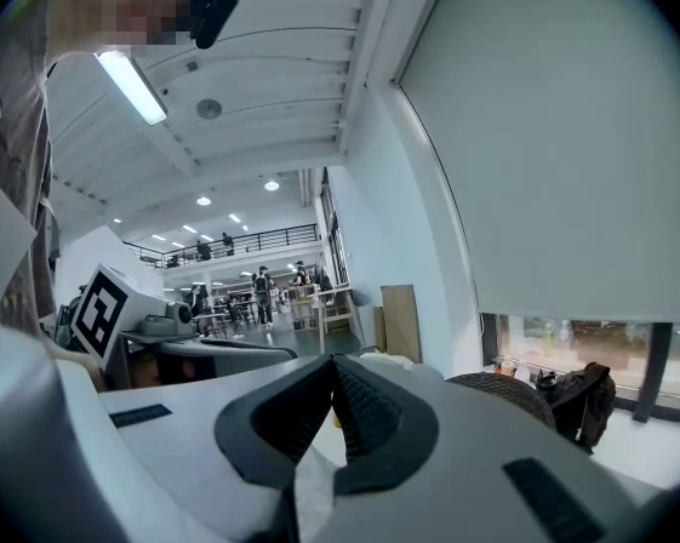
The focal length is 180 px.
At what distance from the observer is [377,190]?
5.162ft

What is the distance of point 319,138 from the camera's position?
2.083 metres

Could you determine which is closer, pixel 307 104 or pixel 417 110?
pixel 417 110

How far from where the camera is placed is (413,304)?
1.328 meters

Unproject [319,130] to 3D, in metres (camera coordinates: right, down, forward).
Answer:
(-0.251, -1.781, 1.928)

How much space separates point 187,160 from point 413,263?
274.0 centimetres

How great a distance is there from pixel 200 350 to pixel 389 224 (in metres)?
1.548

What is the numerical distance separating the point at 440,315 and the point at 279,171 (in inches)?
95.47

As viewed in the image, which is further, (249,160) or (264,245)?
(264,245)

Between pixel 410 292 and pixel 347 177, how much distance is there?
1.827m

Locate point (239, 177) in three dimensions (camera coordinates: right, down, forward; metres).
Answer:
(-1.313, -1.219, 2.019)

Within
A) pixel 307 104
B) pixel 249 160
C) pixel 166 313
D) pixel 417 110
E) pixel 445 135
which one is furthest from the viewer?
pixel 249 160

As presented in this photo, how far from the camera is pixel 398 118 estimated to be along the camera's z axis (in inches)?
41.52

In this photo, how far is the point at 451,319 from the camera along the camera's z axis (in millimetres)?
948

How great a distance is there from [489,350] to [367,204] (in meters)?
1.680

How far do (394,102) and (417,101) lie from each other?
0.592ft

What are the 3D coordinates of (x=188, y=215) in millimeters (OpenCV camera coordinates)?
(-3144, -1139, 3012)

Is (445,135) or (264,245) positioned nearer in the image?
(445,135)

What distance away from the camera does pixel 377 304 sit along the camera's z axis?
2.150 meters

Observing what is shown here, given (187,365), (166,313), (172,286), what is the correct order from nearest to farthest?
(187,365) → (166,313) → (172,286)

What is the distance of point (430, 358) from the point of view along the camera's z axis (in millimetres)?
1173

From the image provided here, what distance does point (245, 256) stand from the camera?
3.563 meters

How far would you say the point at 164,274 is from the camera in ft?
10.563
